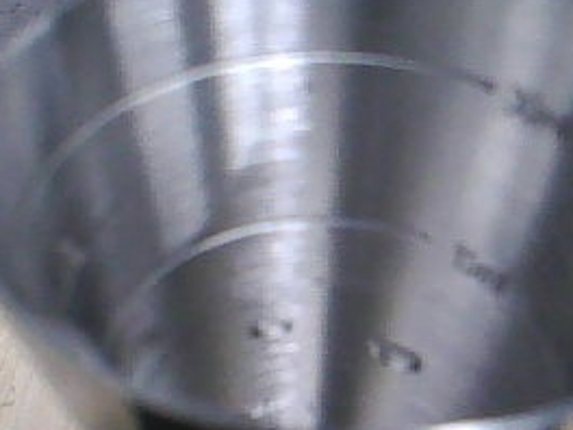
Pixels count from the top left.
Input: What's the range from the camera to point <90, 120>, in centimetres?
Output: 8.4 centimetres.
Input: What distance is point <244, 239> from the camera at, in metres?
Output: 0.100 metres.
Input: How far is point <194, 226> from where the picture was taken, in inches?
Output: 3.8 inches.
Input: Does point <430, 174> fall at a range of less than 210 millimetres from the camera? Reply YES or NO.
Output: YES.
